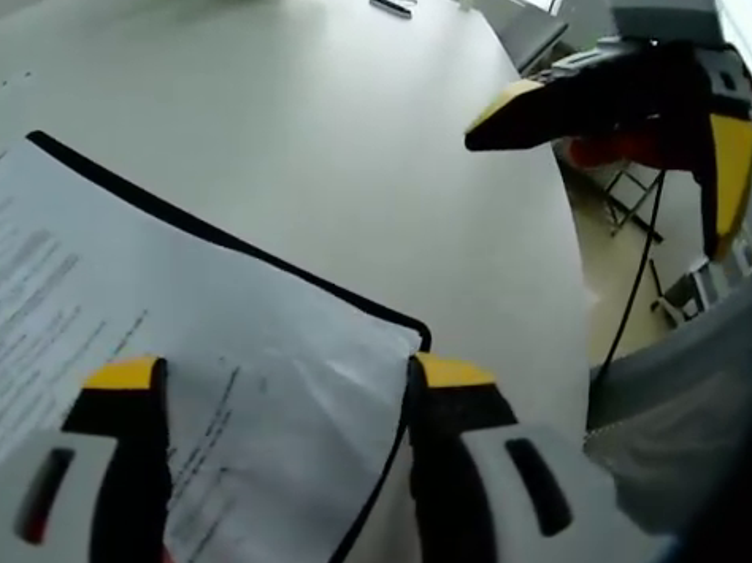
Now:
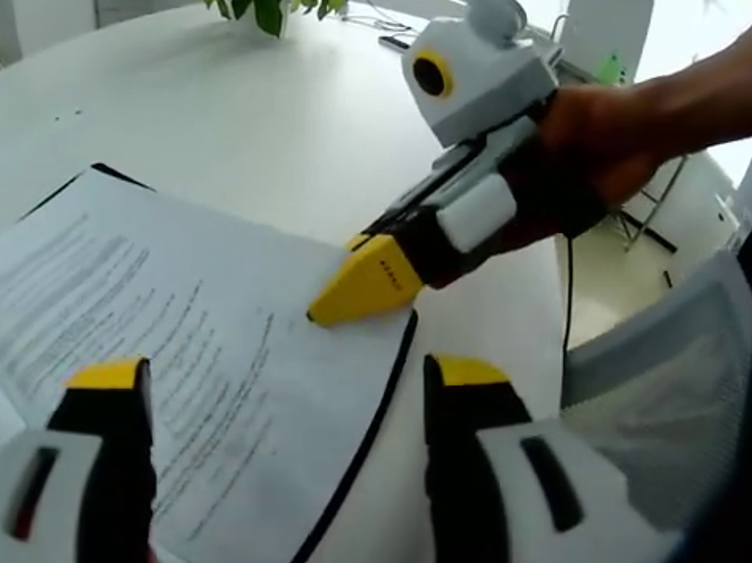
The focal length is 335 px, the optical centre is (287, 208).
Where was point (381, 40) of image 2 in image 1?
[373, 1]
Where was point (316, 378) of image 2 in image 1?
[291, 443]
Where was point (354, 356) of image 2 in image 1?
[345, 410]
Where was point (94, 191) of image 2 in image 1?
[23, 168]
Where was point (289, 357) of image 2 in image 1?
[253, 413]
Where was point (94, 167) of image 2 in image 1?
[29, 137]
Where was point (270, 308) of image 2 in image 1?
[227, 338]
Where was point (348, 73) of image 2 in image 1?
[336, 31]
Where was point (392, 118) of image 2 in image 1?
[388, 81]
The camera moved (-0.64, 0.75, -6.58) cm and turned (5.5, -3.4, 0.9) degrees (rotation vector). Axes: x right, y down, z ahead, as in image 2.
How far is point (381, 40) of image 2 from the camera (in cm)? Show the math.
Match in image 1: (373, 1)
Lens distortion: too large to triangulate
Estimated depth ~ 75.8 cm
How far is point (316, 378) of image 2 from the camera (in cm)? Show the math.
Match in image 1: (291, 443)
Lens distortion: too large to triangulate
Estimated depth ~ 15.8 cm
